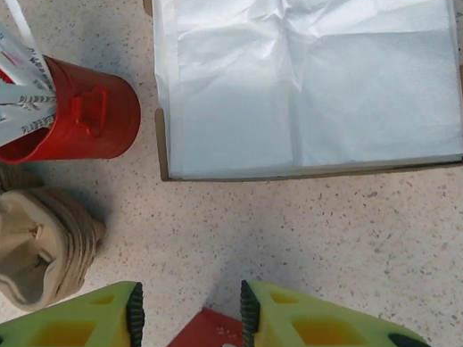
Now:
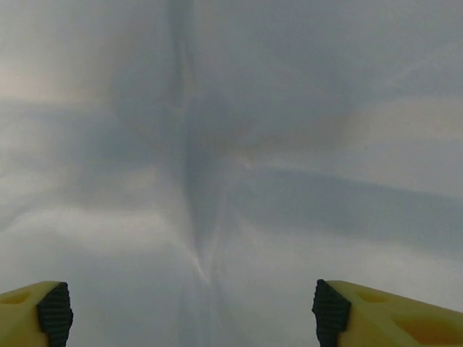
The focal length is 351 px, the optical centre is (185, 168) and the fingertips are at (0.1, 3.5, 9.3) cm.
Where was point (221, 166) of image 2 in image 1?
[304, 37]
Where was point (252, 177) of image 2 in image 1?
[319, 40]
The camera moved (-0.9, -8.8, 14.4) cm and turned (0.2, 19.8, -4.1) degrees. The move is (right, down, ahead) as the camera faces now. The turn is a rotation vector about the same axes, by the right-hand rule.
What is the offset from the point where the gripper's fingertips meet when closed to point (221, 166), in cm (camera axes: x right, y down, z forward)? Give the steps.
Same point in image 1: (304, 37)
Lens distortion: small
Corrected for the turn = (304, 37) rotated by (-0.2, -19.8, 4.1) degrees = (187, 50)
Shift in y = 50 - 166 = -116 px
Pixels from centre = 50 - 168 = -118 px
Depth = (focal length * move down - pixels from centre * move ahead) / shift = (351 * (-8.8) - (-118) * 14.4) / (-116) = (-3088.8 - (-1699.2)) / (-116) = -1389.6 / (-116) = 12.0 cm
Right of the camera = (x - centre x) * depth / focal length = (221 - 185) * 12.0 / 351 = 1.2 cm
Down from the camera = (y - centre y) * depth / focal length = (166 - 168) * 12.0 / 351 = -0.1 cm
Offset = (right, down, depth) - fingertips = (1.2, -0.1, 12.0) - (0.1, 3.5, 9.3) = (1.1, -3.6, 2.7) cm
Would closing now pinch that exact spot? no
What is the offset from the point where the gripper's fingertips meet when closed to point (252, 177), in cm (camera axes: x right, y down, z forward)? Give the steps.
Same point in image 1: (319, 40)
Lens distortion: small
Corrected for the turn = (319, 40) rotated by (-0.2, -19.8, 4.1) degrees = (200, 55)
Shift in y = 55 - 177 = -122 px
Pixels from centre = 55 - 168 = -113 px
Depth = (focal length * move down - pixels from centre * move ahead) / shift = (351 * (-8.8) - (-113) * 14.4) / (-122) = (-3088.8 - (-1627.2)) / (-122) = -1461.6 / (-122) = 12.0 cm
Right of the camera = (x - centre x) * depth / focal length = (252 - 185) * 12.0 / 351 = 2.3 cm
Down from the camera = (y - centre y) * depth / focal length = (177 - 168) * 12.0 / 351 = 0.3 cm
Offset = (right, down, depth) - fingertips = (2.3, 0.3, 12.0) - (0.1, 3.5, 9.3) = (2.2, -3.2, 2.7) cm
Would closing now pinch that exact spot? no
